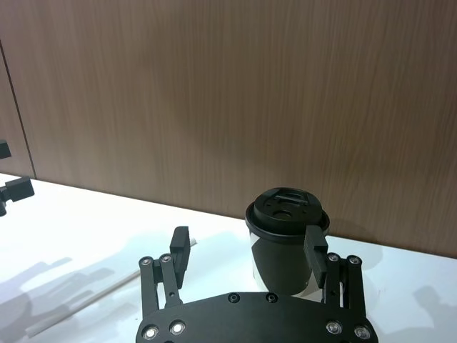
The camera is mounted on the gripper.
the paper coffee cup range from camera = 27.6 cm.
